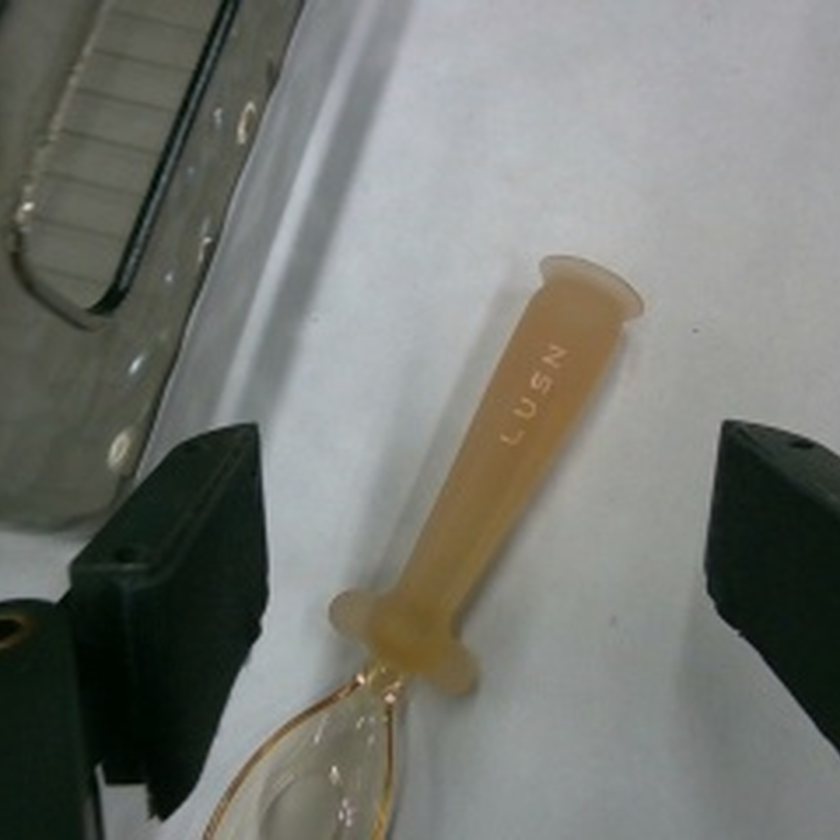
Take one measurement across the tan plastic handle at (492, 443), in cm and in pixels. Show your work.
Physical size ~ 8.7 cm
Opposite edges: (393, 666), (574, 261)
Size in pixels = sqrt((574 - 393)**2 + (666 - 261)**2) = 444 px
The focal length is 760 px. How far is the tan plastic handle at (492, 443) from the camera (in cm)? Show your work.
Distance from the camera = focal length * physical size / size in pixels = 760 * 8.7 / 444 = 14.9 cm
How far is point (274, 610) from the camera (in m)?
0.144
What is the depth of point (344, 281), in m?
0.157
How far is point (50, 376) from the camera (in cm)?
11.2
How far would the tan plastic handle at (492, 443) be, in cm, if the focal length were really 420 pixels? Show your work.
Distance from the camera = focal length * physical size / size in pixels = 420 * 8.7 / 444 = 8.2 cm
